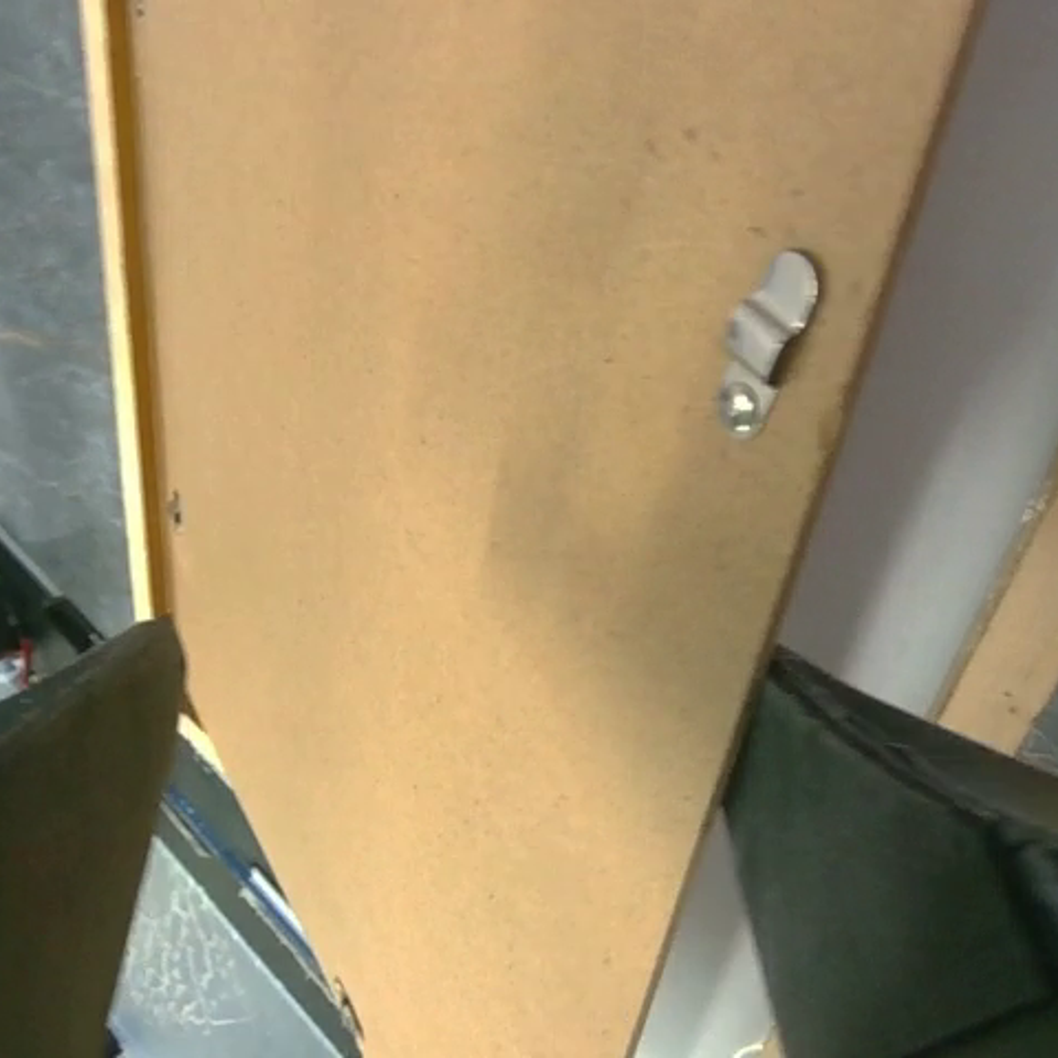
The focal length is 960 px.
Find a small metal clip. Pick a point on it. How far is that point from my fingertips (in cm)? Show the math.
Where the fingertips would meet: at (436, 640), depth ≈ 15.0 cm
Small metal clip: at (772, 314), depth ≈ 10.5 cm
Ahead = object depth - fingertip depth = 10.5 - 15.0 = -4.5 cm
Right of the fingertips ≈ 3.8 cm
Down from the fingertips ≈ -4.1 cm
Total distance = sqrt(ahead^2 + right^2 + down^2) = sqrt((-4.5)^2 + 3.8^2 + (-4.1)^2) = 7.2 cm
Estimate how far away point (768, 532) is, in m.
0.113
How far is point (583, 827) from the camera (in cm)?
16.0
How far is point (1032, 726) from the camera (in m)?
0.196
